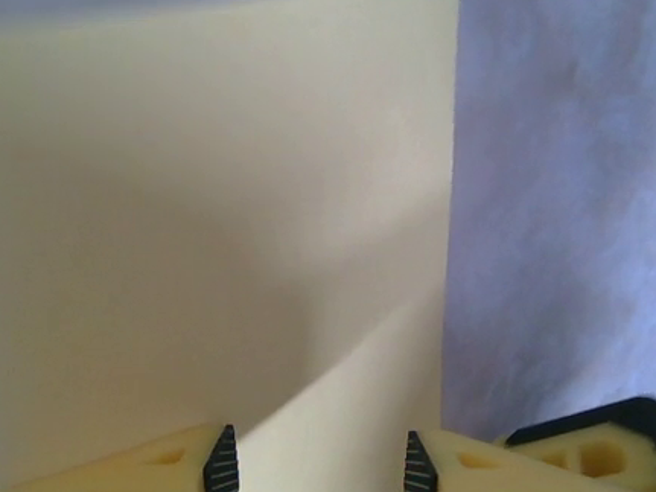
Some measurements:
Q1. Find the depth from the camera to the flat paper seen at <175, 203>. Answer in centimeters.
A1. About 9.7 centimeters.

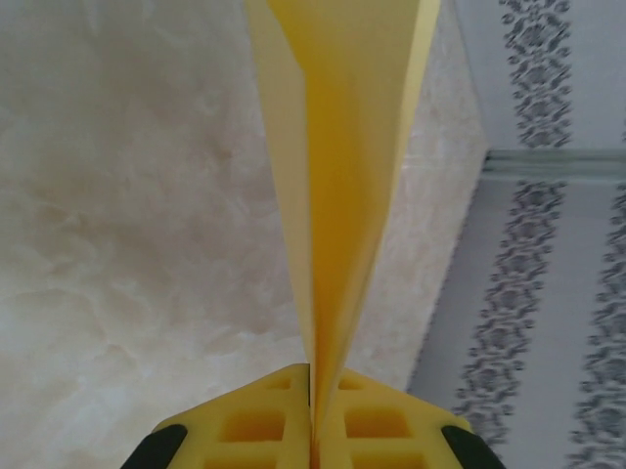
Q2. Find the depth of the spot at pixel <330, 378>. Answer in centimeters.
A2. About 6.8 centimeters.

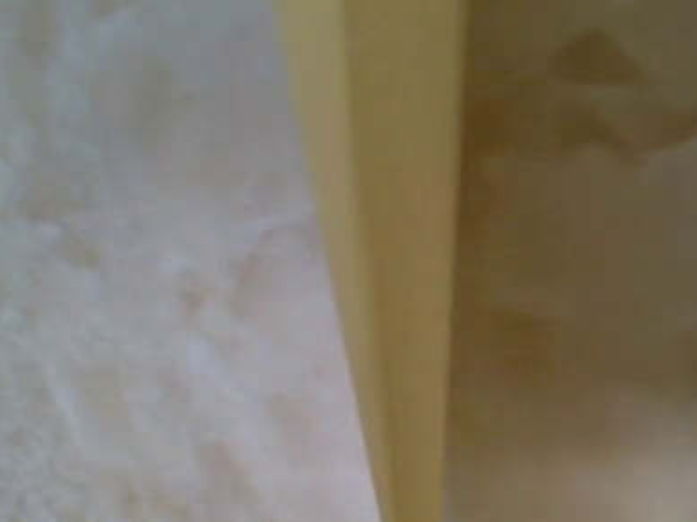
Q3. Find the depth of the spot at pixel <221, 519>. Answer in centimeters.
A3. About 22.8 centimeters.

